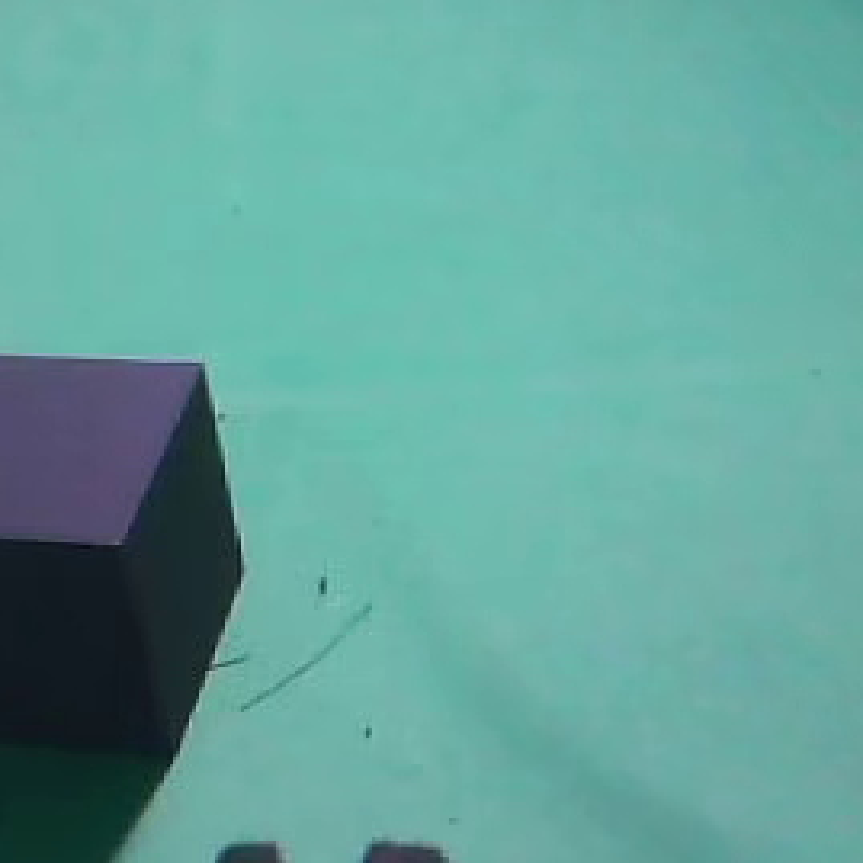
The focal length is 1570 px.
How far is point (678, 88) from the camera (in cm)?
50.1
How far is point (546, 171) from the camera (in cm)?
47.0
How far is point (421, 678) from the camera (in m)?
0.32
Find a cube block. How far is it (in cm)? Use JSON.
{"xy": [40, 543], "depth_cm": 27.7}
